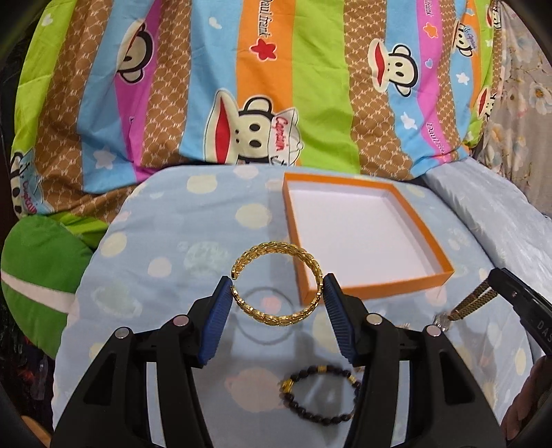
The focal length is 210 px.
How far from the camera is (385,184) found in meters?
0.35

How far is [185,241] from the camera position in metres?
0.24

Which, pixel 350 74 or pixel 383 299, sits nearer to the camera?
pixel 383 299

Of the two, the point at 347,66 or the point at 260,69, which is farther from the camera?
the point at 347,66

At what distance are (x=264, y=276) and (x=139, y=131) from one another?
1.506ft

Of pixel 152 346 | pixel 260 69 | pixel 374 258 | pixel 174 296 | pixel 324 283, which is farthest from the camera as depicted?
pixel 260 69

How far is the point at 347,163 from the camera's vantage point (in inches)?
18.30

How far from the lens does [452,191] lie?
0.37 meters

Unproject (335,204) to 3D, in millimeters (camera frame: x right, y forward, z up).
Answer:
(95, 328, 32)

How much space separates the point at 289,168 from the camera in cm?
39.8

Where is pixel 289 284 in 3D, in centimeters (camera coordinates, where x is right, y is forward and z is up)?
(1.5, 21.5, -6.3)

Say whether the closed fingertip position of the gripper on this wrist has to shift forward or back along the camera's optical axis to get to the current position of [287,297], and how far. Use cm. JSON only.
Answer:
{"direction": "forward", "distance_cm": 7.2}

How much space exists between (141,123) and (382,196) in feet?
1.84

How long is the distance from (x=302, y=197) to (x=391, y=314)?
0.21m

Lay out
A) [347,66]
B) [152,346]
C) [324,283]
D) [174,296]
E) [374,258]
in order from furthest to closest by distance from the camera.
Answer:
[347,66], [374,258], [174,296], [324,283], [152,346]

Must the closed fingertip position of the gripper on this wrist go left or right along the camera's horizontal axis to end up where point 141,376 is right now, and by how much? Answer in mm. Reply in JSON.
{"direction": "left", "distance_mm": 51}

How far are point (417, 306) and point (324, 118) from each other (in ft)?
1.38

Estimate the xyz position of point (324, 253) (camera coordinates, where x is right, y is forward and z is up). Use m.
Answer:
(0.059, 0.249, -0.035)

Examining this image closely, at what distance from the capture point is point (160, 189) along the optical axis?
1.027 feet

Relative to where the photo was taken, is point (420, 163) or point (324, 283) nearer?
point (324, 283)

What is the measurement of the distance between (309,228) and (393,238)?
13.1 centimetres

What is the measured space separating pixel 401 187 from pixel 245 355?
0.45 metres

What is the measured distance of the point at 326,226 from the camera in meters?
0.29

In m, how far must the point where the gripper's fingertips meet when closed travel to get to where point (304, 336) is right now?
0.08

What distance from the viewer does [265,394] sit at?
130 millimetres

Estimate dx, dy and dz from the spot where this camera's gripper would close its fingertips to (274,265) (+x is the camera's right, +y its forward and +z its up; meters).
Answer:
(-0.001, 0.101, -0.011)

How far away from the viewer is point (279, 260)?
0.24 meters
